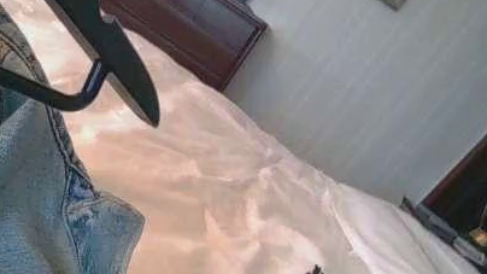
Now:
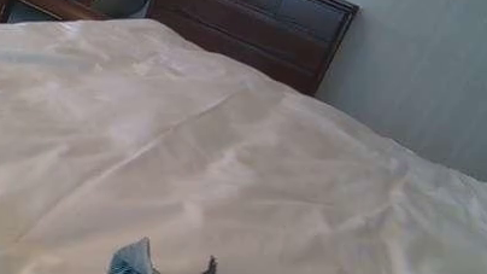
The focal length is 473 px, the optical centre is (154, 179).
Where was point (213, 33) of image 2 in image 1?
[136, 23]
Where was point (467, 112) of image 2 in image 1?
[344, 137]
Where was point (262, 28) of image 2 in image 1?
[181, 27]
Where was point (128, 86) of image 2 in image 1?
[46, 34]
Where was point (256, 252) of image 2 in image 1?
[135, 173]
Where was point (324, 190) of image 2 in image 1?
[205, 153]
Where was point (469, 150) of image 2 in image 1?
[341, 170]
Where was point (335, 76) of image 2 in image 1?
[240, 85]
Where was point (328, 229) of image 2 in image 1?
[200, 176]
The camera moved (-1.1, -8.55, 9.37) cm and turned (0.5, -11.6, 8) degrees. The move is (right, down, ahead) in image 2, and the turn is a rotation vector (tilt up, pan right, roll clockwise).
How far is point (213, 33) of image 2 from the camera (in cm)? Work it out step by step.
Match in image 1: (136, 23)
Lens distortion: small
With the camera's turn undone = (136, 23) rotated by (-0.5, 11.6, -8) degrees = (211, 24)
Shift in y = 24 - 33 = -9 px, too small to triangulate
Estimated depth: about 279.8 cm
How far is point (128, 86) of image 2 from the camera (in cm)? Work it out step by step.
Match in image 1: (46, 34)
Lens distortion: small
With the camera's turn undone = (46, 34) rotated by (-0.5, 11.6, -8) degrees = (125, 52)
Shift in y = 52 - 86 = -34 px
Pixels from centre = 52 - 179 = -127 px
Depth = (focal length * move down - pixels from centre * move ahead) / shift = (473 * (-8.55) - (-127) * 9.37) / (-34) = (-4044.15 - (-1189.99)) / (-34) = -2854.16 / (-34) = 83.9 cm
